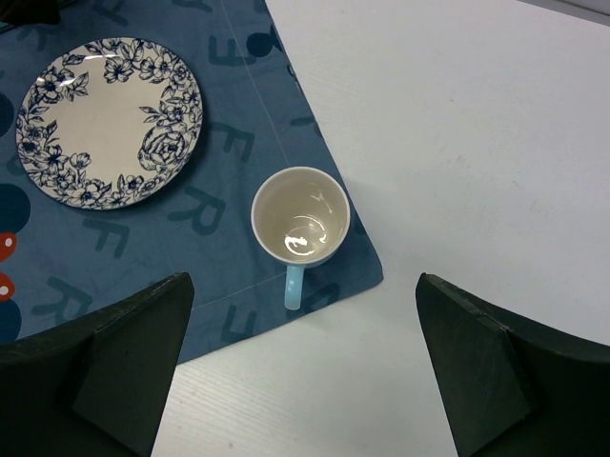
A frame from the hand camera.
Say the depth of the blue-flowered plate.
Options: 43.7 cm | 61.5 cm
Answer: 43.7 cm
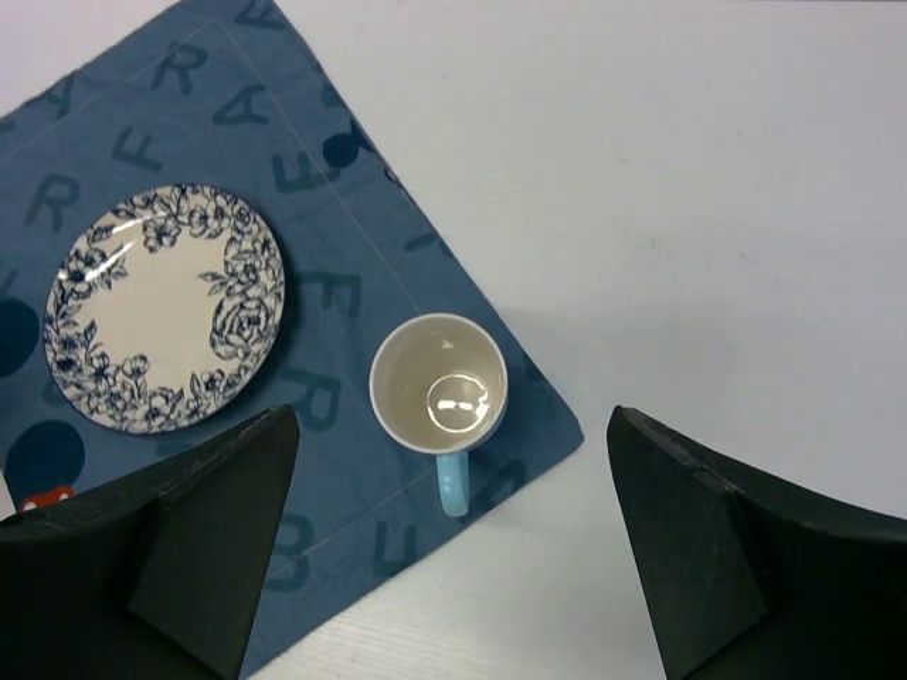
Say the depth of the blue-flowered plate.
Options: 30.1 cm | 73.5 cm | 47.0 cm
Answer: 47.0 cm
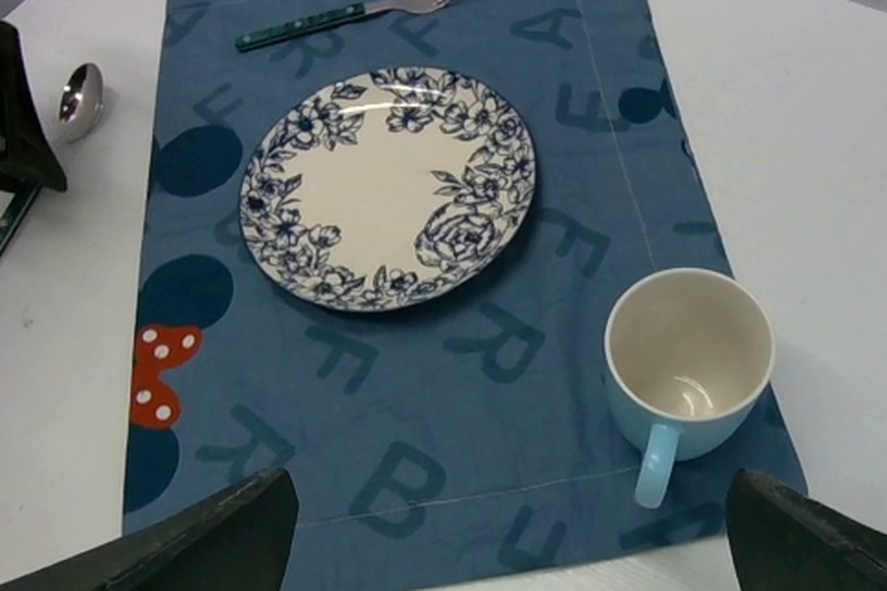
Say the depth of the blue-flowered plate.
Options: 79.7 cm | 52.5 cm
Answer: 52.5 cm
